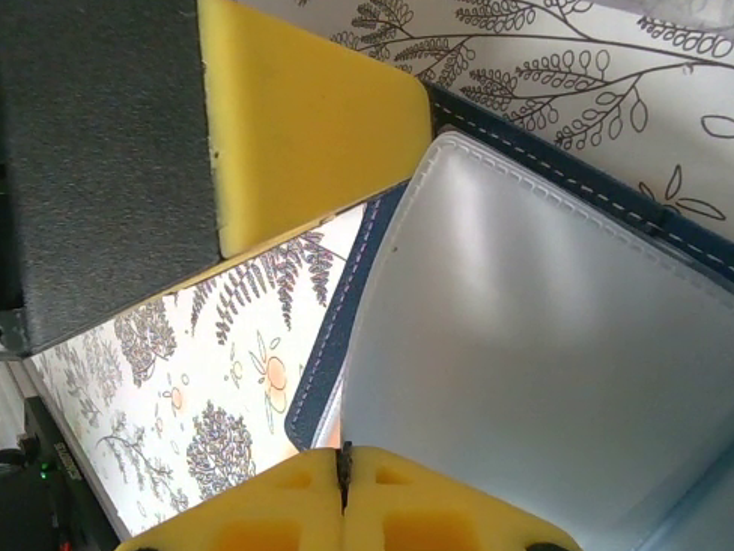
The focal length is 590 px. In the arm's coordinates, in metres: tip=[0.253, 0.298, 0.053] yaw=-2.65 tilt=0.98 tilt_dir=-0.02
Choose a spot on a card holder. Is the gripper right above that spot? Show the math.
Card holder: pixel (557, 316)
Where the gripper would land: (491, 429)
Gap right in the picture: about 0.015 m
Gap up in the picture: about 0.023 m
Picture right, in the arm's axes = (cos(yaw), sin(yaw)) = (cos(-2.65), sin(-2.65)) = (-0.882, -0.472)
Picture up, in the arm's axes = (-sin(yaw), cos(yaw)) = (0.472, -0.882)
Move = gap right * picture right + gap up * picture up = 0.015 * (-0.882, -0.472) + 0.023 * (0.472, -0.882) = (-0.002, -0.027) m
New position = tip + move = (0.253, 0.298) + (-0.002, -0.027) = (0.251, 0.271) m
Length of the move = sqrt((-0.002)^2 + (-0.027)^2) = 0.027 m
Lined up (within 0.02 m)? 0.027 >= 0.02, so no
